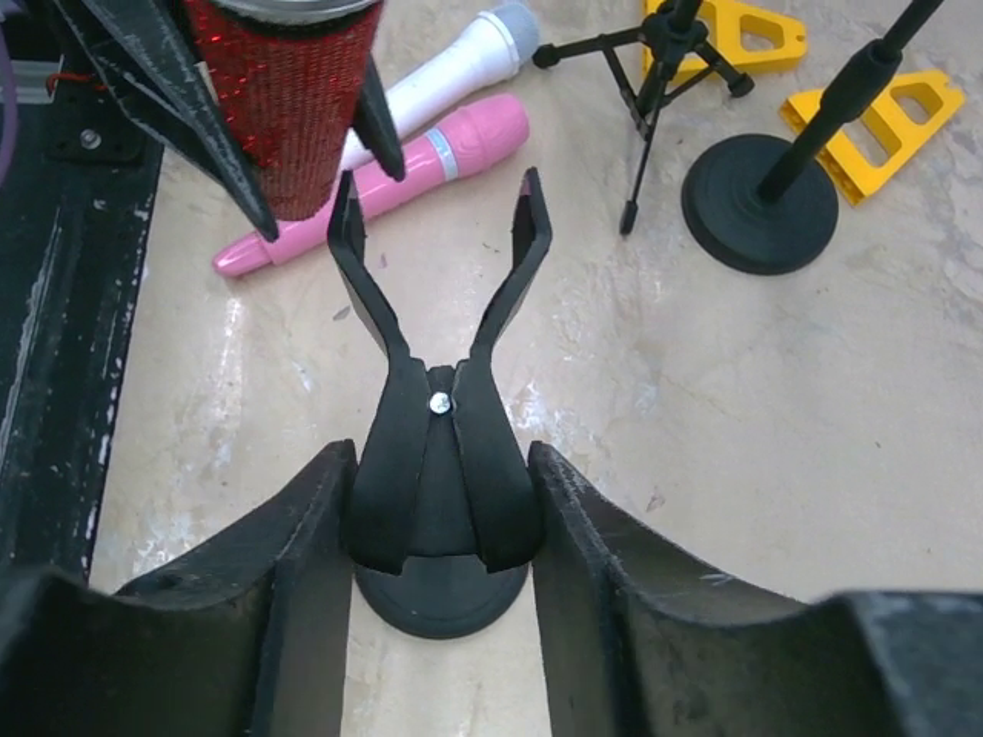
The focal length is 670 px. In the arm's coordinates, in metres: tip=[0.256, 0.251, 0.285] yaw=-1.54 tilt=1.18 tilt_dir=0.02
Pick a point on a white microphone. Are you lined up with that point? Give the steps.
White microphone: pixel (495, 45)
Going straight down, the gripper lands at: (443, 495)
Error right in the image ≈ 0.040 m
Error up in the image ≈ 0.361 m
Image right, in the arm's axes = (cos(yaw), sin(yaw)) = (cos(-1.54), sin(-1.54)) = (0.031, -1.000)
Image up, in the arm's axes = (-sin(yaw), cos(yaw)) = (1.000, 0.031)
Move = error right × image right + error up × image up = 0.040 × (0.031, -1.000) + 0.361 × (1.000, 0.031) = (0.362, -0.029) m
Target = tip + move = (0.256, 0.251) + (0.362, -0.029) = (0.618, 0.222) m
Length of the move = √(0.362² + (-0.029)²) = 0.363 m
Lined up (within 0.02 m)? 0.363 ≥ 0.02, so no
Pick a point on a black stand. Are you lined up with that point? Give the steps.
Black stand: pixel (757, 185)
Going straight down, the gripper lands at: (443, 495)
Error right in the image ≈ 0.227 m
Error up in the image ≈ 0.267 m
Image right, in the arm's axes = (cos(yaw), sin(yaw)) = (cos(-1.54), sin(-1.54)) = (0.031, -1.000)
Image up, in the arm's axes = (-sin(yaw), cos(yaw)) = (1.000, 0.031)
Move = error right × image right + error up × image up = 0.227 × (0.031, -1.000) + 0.267 × (1.000, 0.031) = (0.274, -0.219) m
Target = tip + move = (0.256, 0.251) + (0.274, -0.219) = (0.530, 0.032) m
Length of the move = √(0.274² + (-0.219)²) = 0.351 m
Lined up (within 0.02 m)? 0.351 ≥ 0.02, so no
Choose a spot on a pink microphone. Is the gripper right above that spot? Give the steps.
Pink microphone: pixel (473, 138)
Going straight down, the gripper lands at: (443, 495)
Error right in the image ≈ 0.025 m
Error up in the image ≈ 0.283 m
Image right, in the arm's axes = (cos(yaw), sin(yaw)) = (cos(-1.54), sin(-1.54)) = (0.031, -1.000)
Image up, in the arm's axes = (-sin(yaw), cos(yaw)) = (1.000, 0.031)
Move = error right × image right + error up × image up = 0.025 × (0.031, -1.000) + 0.283 × (1.000, 0.031) = (0.284, -0.016) m
Target = tip + move = (0.256, 0.251) + (0.284, -0.016) = (0.540, 0.235) m
Length of the move = √(0.284² + (-0.016)²) = 0.284 m
Lined up (within 0.02 m)? 0.284 ≥ 0.02, so no
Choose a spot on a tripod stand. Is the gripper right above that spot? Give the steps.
Tripod stand: pixel (671, 31)
Going straight down, the gripper lands at: (443, 495)
Error right in the image ≈ 0.143 m
Error up in the image ≈ 0.318 m
Image right, in the arm's axes = (cos(yaw), sin(yaw)) = (cos(-1.54), sin(-1.54)) = (0.031, -1.000)
Image up, in the arm's axes = (-sin(yaw), cos(yaw)) = (1.000, 0.031)
Move = error right × image right + error up × image up = 0.143 × (0.031, -1.000) + 0.318 × (1.000, 0.031) = (0.322, -0.133) m
Target = tip + move = (0.256, 0.251) + (0.322, -0.133) = (0.578, 0.118) m
Length of the move = √(0.322² + (-0.133)²) = 0.348 m
Lined up (within 0.02 m)? 0.348 ≥ 0.02, so no
